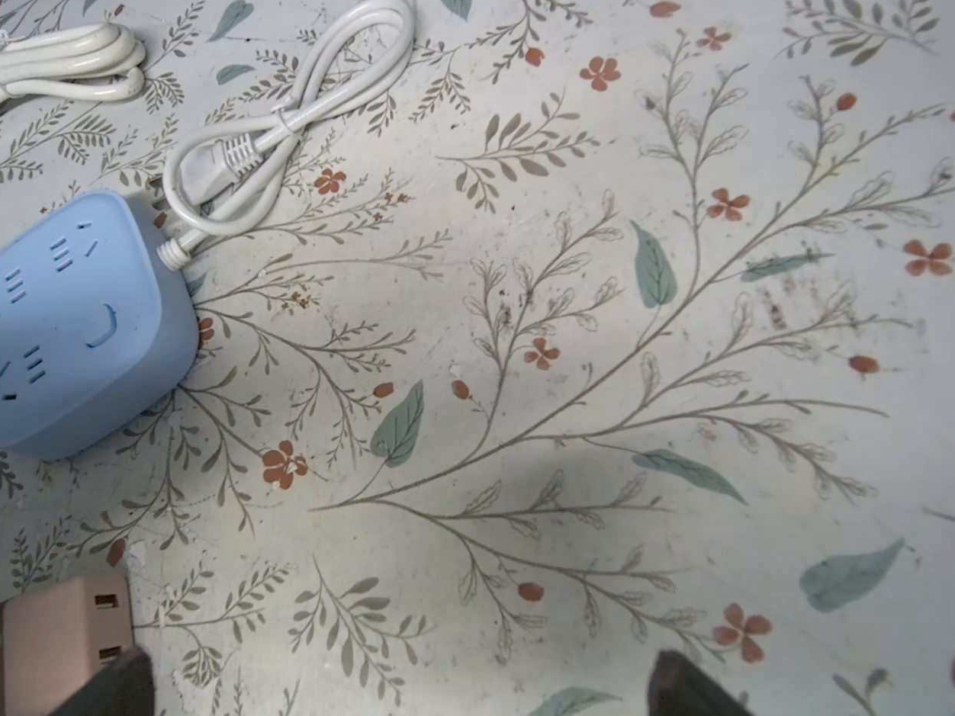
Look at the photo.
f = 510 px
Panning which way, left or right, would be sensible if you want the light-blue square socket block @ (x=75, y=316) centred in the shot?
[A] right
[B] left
[B] left

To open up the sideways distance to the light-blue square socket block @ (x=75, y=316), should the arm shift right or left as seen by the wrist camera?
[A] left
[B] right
[B] right

